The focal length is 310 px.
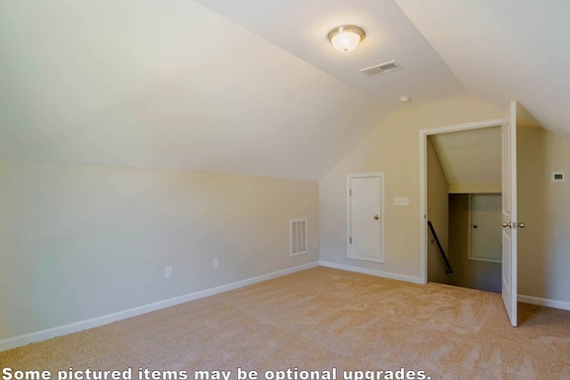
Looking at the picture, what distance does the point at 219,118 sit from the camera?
9.70 ft

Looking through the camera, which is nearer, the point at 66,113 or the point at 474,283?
the point at 66,113

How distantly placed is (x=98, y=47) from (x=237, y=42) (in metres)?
0.91

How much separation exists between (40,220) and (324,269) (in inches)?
143

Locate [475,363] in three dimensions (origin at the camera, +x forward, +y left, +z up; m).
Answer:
(2.13, -1.30, -1.19)

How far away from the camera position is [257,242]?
4.19 meters

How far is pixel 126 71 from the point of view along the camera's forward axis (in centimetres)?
213

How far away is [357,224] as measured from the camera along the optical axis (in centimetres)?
473

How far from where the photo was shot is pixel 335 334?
102 inches

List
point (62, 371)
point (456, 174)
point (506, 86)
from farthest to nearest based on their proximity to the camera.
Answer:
1. point (456, 174)
2. point (506, 86)
3. point (62, 371)

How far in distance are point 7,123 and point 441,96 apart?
13.5 feet

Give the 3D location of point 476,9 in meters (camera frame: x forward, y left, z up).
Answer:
(1.61, -0.98, 0.93)

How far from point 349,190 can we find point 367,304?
1927 mm

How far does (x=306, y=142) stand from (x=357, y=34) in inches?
73.4

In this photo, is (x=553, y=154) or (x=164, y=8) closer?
(x=164, y=8)

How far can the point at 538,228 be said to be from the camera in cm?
333

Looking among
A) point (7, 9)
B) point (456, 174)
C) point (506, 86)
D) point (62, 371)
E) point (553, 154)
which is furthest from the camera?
point (456, 174)

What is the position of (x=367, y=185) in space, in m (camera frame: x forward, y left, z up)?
(4.62, -1.22, 0.07)

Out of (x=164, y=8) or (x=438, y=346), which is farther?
(x=438, y=346)

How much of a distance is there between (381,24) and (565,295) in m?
3.27

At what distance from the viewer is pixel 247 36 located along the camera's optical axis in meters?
2.29

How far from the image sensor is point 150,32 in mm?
1959

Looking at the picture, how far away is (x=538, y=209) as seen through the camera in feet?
10.9
